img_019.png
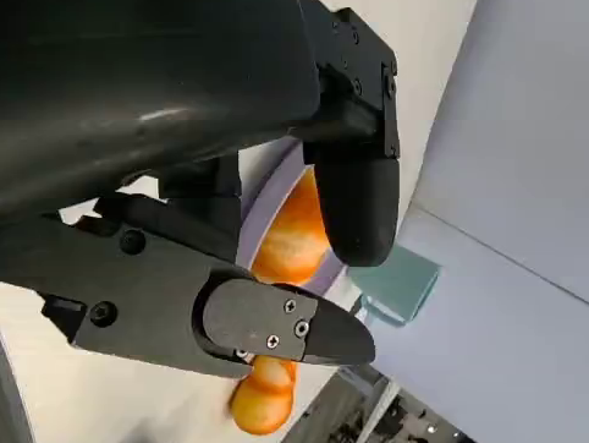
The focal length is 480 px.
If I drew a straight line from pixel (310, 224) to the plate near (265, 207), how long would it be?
Approximately 3.3 centimetres.
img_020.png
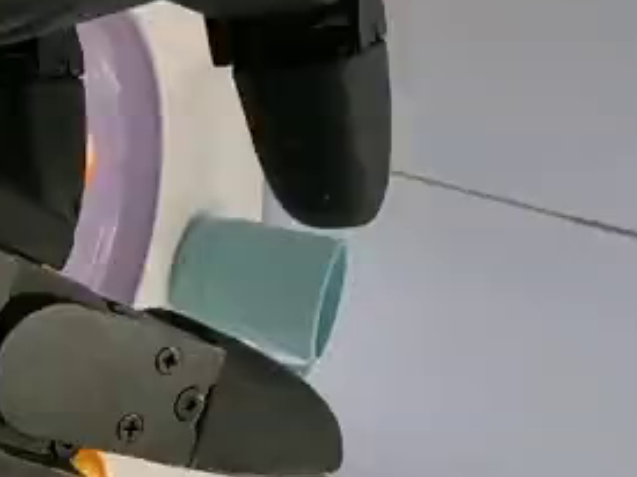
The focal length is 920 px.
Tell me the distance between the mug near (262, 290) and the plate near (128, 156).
Approximately 15.8 centimetres.
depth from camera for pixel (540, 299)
Approximately 69.4 centimetres.
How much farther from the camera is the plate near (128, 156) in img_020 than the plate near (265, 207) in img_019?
13.8 centimetres.
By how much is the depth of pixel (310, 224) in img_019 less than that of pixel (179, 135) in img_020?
23.8 centimetres.
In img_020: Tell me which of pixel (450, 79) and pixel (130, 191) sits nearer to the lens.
Pixel (130, 191).
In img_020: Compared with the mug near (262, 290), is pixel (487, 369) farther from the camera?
Yes.
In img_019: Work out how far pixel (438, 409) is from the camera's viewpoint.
Approximately 86.6 centimetres.
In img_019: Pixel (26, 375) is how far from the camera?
Approximately 21.4 centimetres.
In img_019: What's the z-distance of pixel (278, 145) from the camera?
Approximately 30.3 centimetres.
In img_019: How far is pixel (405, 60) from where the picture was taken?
Approximately 42.6 centimetres.
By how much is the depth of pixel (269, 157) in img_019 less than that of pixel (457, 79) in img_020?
31.3 centimetres.
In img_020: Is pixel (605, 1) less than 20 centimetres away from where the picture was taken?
No.
